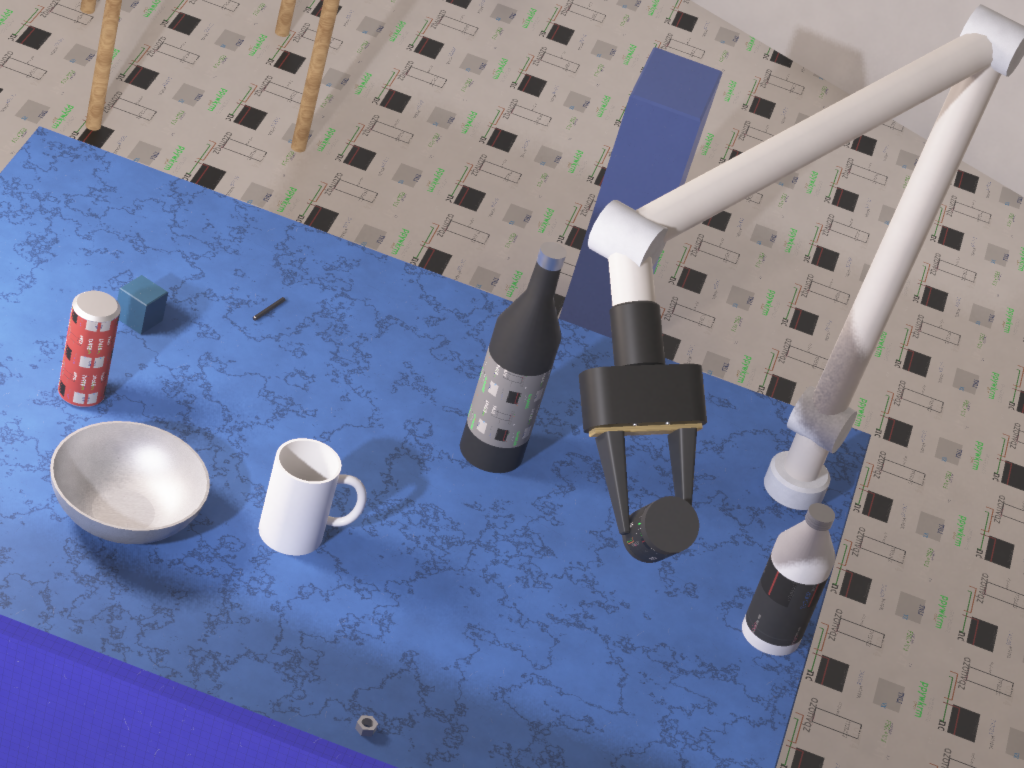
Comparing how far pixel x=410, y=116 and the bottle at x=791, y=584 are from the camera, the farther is pixel x=410, y=116.
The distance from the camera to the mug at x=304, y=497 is 2.88m.
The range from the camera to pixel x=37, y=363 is 3.07m.
